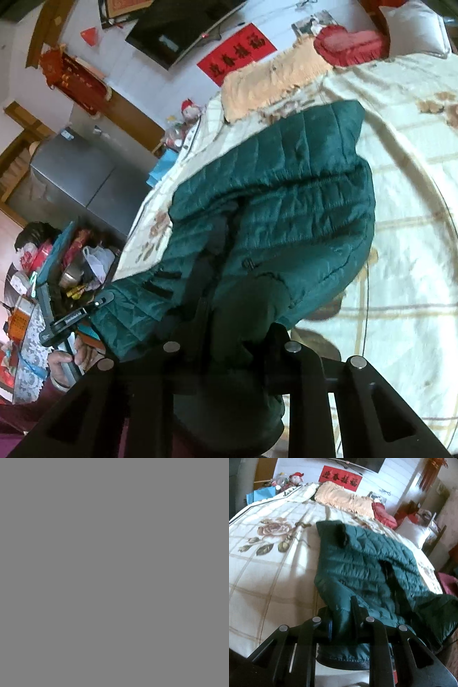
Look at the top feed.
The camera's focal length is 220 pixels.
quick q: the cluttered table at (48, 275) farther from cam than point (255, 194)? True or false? True
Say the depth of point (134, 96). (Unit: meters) Roughly 1.427 m
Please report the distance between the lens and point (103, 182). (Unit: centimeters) Roughly 168.1 cm
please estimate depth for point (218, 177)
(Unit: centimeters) Roughly 39.0 cm
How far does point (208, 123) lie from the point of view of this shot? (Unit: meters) Roughly 1.160 m
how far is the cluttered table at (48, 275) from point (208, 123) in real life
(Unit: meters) Roughly 1.548 m
